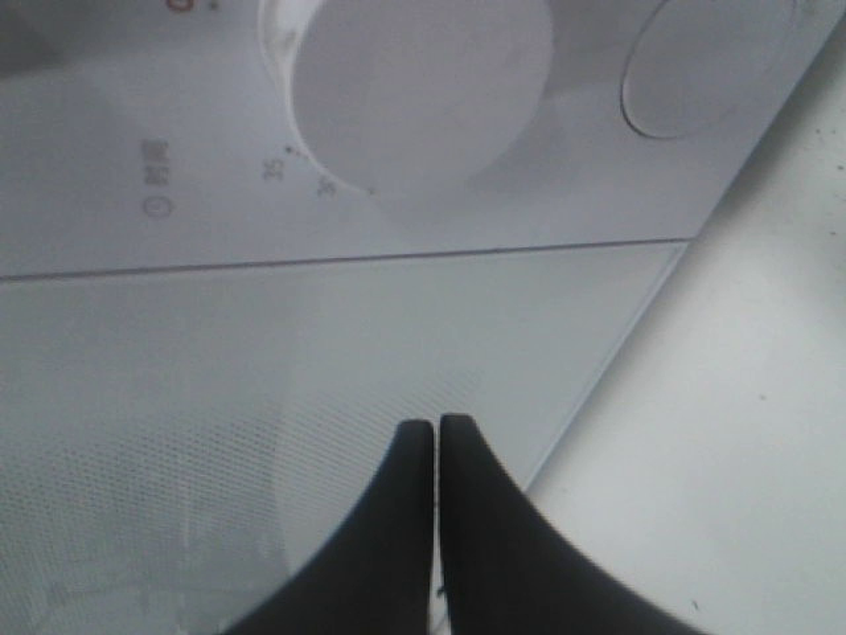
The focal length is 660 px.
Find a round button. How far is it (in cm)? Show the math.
Location: (410, 93)
Endpoints: (286, 97), (539, 97)
Span in pixels = 539 - 286 = 253 px
Real span ≈ 3.2 cm
Depth = focal length * real span / span in pixels = 660 * 3.2 / 253 = 8.3 cm
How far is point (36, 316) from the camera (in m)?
0.108
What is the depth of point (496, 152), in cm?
9.0
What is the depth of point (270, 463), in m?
0.161
